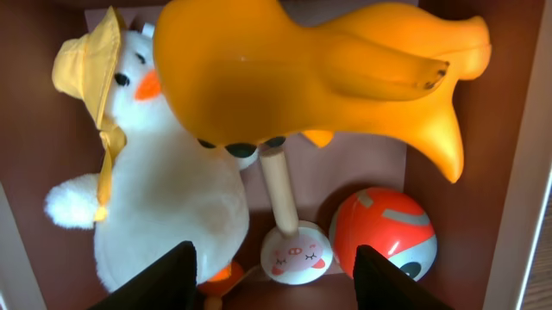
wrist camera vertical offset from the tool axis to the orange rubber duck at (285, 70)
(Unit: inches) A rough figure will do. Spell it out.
two inches up

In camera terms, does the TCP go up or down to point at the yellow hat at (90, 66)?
up

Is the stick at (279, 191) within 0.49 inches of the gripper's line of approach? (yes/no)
no

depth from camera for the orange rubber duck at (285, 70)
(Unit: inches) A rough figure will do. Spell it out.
four inches

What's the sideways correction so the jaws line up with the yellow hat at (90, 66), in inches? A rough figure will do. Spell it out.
three inches to the left

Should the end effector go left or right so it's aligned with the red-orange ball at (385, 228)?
right

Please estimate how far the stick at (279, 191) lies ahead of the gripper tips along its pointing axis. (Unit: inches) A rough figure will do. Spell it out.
three inches

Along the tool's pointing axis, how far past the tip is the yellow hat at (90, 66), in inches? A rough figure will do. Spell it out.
two inches

